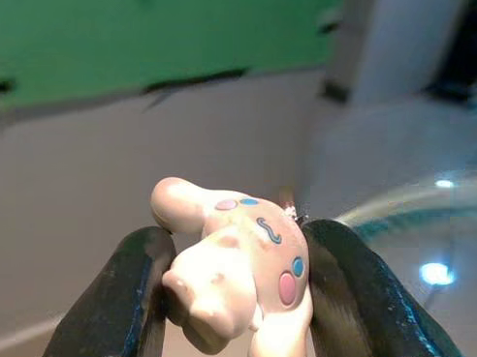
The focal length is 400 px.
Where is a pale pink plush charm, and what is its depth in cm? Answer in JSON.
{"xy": [238, 279], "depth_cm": 7.9}
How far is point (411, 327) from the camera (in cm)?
6.1
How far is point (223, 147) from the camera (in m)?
0.81
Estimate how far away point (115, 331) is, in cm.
6.1
